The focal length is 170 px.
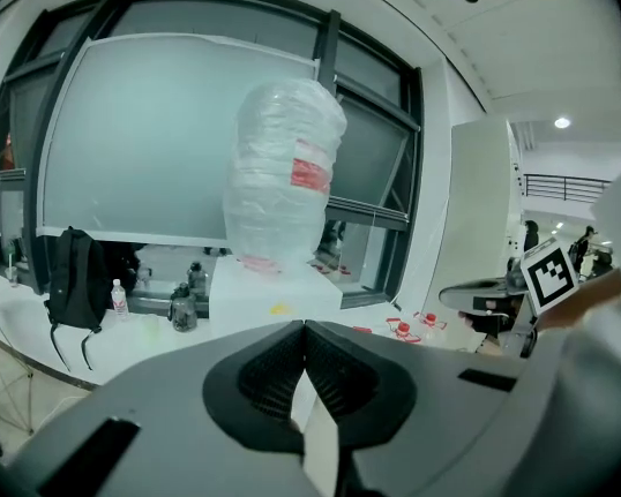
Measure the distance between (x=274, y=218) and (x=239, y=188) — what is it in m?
0.096

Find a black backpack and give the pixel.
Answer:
[73, 279]

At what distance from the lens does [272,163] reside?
0.307 metres

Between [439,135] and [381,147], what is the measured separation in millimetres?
480

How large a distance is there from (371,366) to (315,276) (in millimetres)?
429

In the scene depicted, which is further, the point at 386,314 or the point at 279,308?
the point at 386,314

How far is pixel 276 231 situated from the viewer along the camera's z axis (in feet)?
1.121

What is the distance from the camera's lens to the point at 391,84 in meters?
1.135

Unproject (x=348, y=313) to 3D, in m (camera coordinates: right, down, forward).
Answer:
(0.264, 0.457, 1.197)

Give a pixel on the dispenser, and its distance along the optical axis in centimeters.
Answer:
[272,294], 34.5 centimeters

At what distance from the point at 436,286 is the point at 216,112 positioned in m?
1.757

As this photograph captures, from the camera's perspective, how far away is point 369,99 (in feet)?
2.935

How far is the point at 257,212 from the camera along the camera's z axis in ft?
1.070

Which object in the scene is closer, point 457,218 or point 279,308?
point 279,308

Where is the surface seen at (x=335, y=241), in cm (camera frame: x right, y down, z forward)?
(23.6, -6.4, 165.0)

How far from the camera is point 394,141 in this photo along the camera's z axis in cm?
121.6

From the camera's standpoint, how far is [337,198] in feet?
3.245

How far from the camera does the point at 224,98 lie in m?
0.659

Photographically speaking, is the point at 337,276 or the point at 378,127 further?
the point at 337,276
